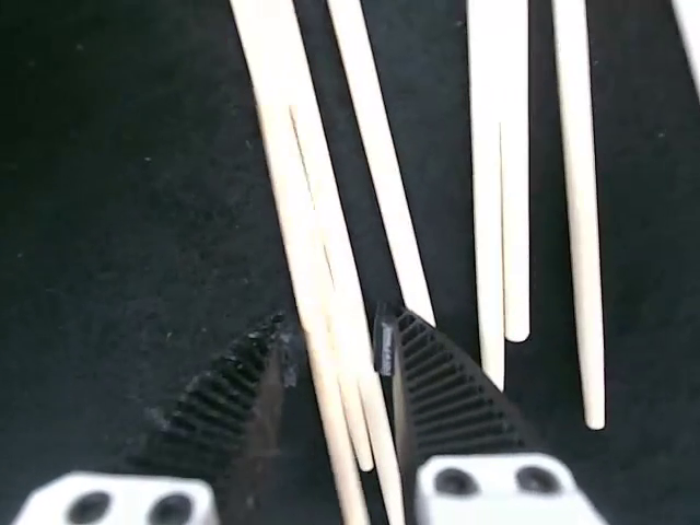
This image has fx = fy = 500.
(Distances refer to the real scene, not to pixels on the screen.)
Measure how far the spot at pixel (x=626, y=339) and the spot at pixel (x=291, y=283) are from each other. 8.7 centimeters.
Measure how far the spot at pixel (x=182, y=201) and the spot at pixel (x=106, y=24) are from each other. 3.6 centimeters.
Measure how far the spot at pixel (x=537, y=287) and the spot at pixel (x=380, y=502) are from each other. 7.2 centimeters.
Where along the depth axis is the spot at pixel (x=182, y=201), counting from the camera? 10.6 centimeters.
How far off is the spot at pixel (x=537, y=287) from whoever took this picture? 12.1 centimeters.
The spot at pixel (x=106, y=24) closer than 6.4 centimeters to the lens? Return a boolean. False
